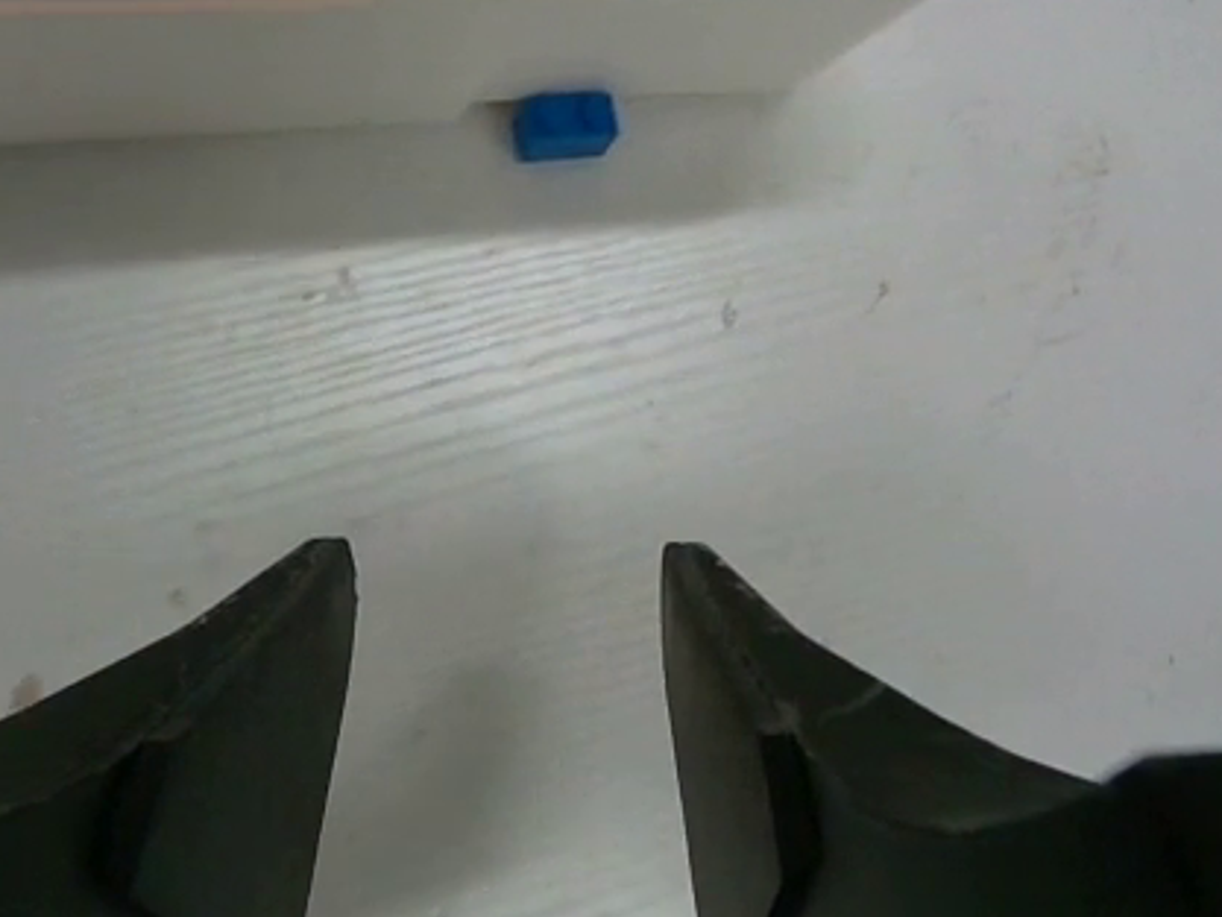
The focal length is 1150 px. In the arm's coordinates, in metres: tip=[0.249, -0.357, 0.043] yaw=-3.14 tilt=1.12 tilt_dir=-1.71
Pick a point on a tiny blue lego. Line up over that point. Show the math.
Tiny blue lego: pixel (555, 124)
Going straight down, the gripper lands at: (466, 590)
Offset right in the picture ≈ 0.012 m
Offset up in the picture ≈ 0.077 m
Picture right, in the arm's axes = (cos(yaw), sin(yaw)) = (cos(-3.14), sin(-3.14)) = (-1.000, -0.002)
Picture up, in the arm's axes = (-sin(yaw), cos(yaw)) = (0.002, -1.000)
Move = offset right × picture right + offset up × picture up = 0.012 × (-1.000, -0.002) + 0.077 × (0.002, -1.000) = (-0.012, -0.077) m
New position = tip + move = (0.249, -0.357) + (-0.012, -0.077) = (0.237, -0.434) m
Length of the move = √((-0.012)² + (-0.077)²) = 0.078 m
Lined up before the move (within 0.02 m)? 0.078 ≥ 0.02, so no
